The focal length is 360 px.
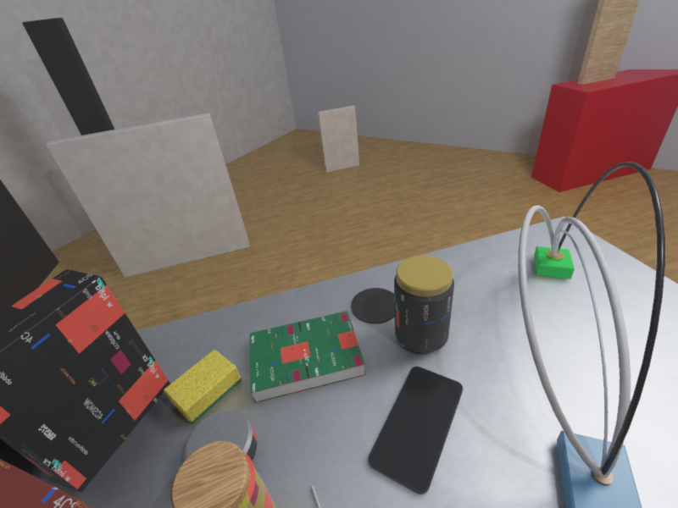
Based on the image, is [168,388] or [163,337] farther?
[163,337]

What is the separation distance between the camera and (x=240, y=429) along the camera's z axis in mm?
461

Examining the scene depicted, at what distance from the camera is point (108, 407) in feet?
1.55

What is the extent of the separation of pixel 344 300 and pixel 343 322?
86mm

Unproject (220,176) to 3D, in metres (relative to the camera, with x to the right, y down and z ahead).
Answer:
(-0.694, -0.455, 2.110)

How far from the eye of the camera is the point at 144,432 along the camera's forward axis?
51.0 cm

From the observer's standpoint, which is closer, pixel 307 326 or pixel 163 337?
pixel 307 326

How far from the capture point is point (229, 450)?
34.4cm

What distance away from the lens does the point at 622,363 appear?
1.218 feet

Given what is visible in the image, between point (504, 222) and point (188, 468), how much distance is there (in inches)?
94.00

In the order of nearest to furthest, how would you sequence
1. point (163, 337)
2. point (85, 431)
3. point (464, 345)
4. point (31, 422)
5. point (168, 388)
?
point (31, 422) < point (85, 431) < point (168, 388) < point (464, 345) < point (163, 337)

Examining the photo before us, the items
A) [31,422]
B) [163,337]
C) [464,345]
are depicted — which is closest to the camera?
[31,422]

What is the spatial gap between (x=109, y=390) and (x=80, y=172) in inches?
73.84

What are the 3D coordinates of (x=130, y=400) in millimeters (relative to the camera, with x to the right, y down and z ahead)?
(-292, 206, 504)

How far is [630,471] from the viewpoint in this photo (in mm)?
387

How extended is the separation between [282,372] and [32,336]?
299mm

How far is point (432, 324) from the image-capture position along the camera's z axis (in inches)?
20.62

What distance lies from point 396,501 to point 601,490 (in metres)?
0.21

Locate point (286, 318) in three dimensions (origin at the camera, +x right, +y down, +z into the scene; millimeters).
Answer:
(-97, 119, 661)

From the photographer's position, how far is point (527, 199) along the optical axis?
8.352ft

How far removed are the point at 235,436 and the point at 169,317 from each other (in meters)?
1.69

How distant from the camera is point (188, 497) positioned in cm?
31.5

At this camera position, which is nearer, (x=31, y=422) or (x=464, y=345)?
(x=31, y=422)
